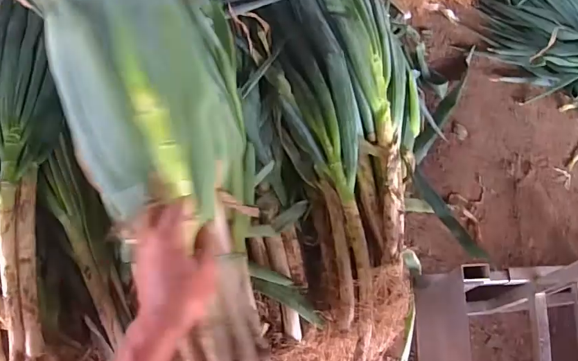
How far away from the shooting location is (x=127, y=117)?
47.1 centimetres

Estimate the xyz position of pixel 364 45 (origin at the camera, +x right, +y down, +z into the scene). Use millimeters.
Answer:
(152, -264, 800)

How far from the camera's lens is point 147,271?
37.0 cm

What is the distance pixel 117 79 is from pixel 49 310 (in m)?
0.37

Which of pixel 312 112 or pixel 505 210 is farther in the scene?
pixel 505 210

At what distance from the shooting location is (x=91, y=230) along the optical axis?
61.1 cm

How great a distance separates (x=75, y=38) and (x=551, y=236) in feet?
3.49

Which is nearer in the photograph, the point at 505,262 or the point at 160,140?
the point at 160,140

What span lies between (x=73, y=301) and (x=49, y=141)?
0.27 m

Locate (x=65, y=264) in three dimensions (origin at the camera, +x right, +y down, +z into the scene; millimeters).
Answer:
(-355, 126, 605)

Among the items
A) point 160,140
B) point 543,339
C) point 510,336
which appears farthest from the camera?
point 510,336

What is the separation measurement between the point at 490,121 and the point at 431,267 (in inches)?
17.33

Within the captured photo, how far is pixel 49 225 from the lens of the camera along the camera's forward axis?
59.1 cm

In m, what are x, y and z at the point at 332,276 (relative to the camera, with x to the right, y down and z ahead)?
(0.076, 0.163, 0.726)

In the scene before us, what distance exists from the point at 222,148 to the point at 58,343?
1.255 ft

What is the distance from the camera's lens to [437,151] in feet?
3.15

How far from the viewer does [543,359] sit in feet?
1.97

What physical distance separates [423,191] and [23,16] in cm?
84.3

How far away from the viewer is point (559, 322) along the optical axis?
0.86 m

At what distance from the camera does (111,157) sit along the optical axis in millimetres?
475

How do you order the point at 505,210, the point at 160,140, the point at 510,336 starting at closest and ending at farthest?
the point at 160,140
the point at 510,336
the point at 505,210

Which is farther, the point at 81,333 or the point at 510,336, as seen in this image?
the point at 510,336

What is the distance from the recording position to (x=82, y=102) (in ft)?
1.61
